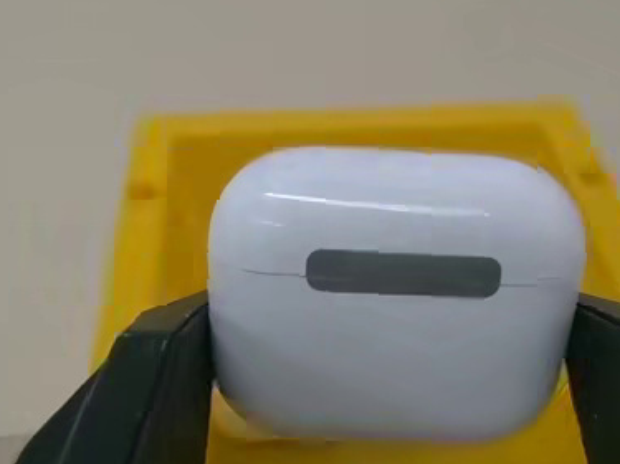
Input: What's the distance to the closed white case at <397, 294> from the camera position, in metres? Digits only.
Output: 0.084
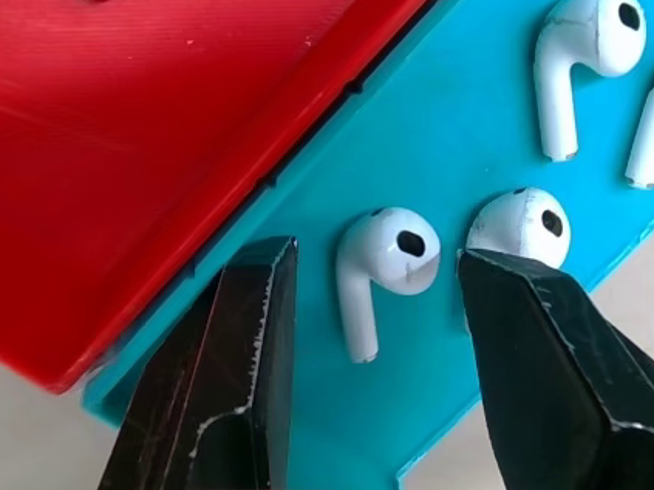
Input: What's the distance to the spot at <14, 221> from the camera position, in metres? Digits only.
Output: 0.102
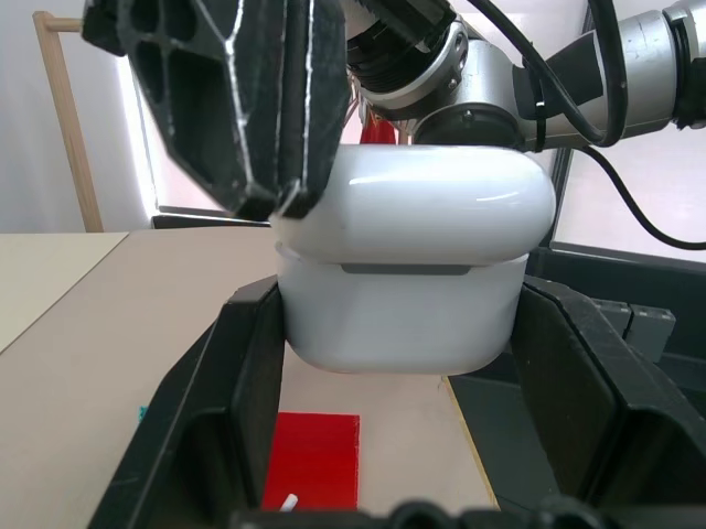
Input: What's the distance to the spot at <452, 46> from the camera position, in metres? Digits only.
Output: 0.227
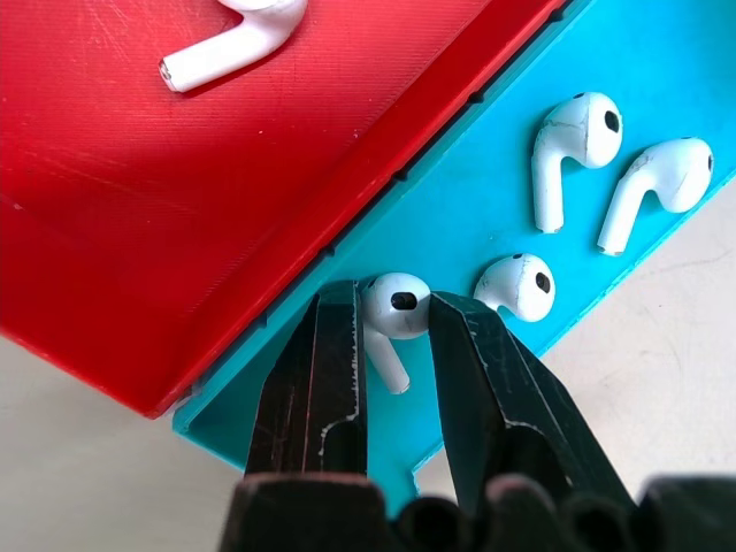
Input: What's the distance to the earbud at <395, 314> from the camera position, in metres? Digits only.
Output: 0.097
